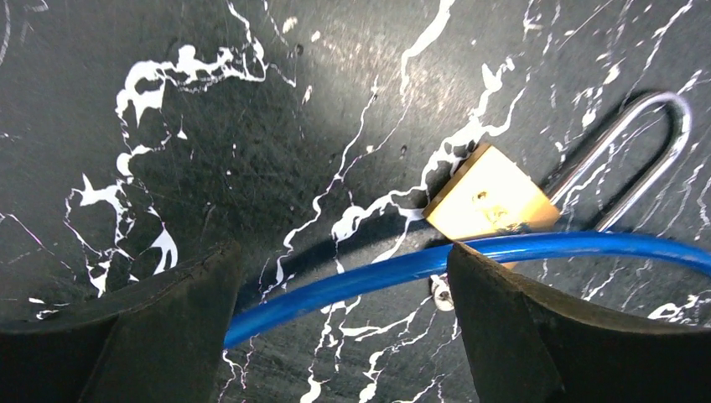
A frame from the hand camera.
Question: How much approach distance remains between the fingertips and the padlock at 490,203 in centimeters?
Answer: 2.9 centimeters.

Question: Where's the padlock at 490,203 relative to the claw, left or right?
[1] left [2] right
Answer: 2

